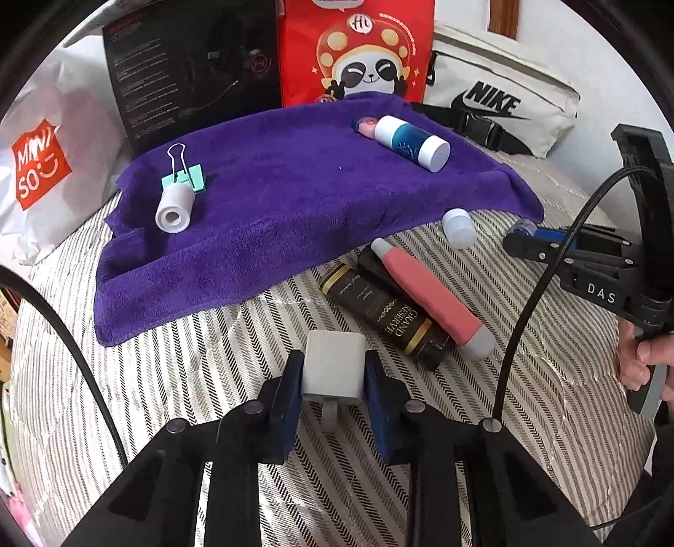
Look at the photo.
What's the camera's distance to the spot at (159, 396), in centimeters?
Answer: It's about 11.3 cm away.
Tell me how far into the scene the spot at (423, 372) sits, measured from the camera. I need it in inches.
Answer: Roughly 4.9 in from the viewpoint.
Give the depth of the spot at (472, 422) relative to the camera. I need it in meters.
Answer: Estimated at 0.108 m.
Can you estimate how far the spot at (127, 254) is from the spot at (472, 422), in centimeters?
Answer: Roughly 23.0 cm in a straight line.
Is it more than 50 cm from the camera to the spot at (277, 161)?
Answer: No
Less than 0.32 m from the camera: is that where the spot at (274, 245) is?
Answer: Yes
